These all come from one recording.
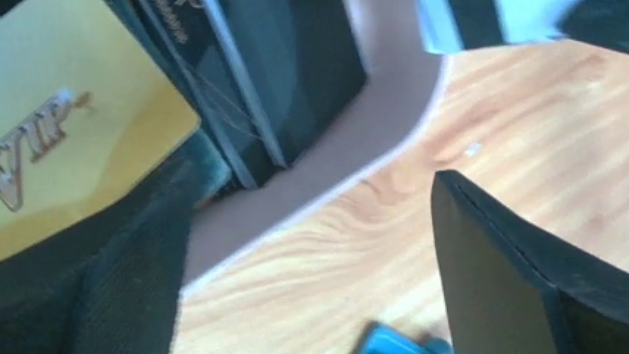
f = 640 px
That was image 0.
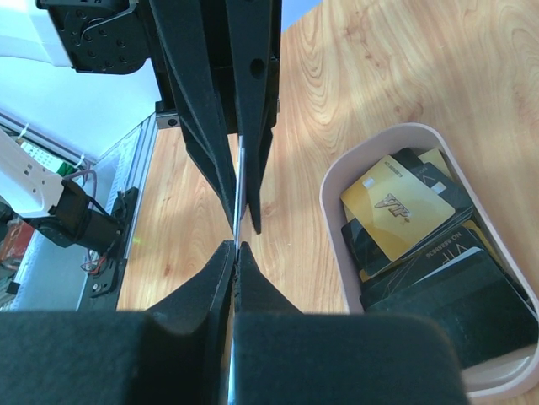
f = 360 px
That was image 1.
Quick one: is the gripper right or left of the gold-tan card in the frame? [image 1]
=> Left.
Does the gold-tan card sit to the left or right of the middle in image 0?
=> Left.
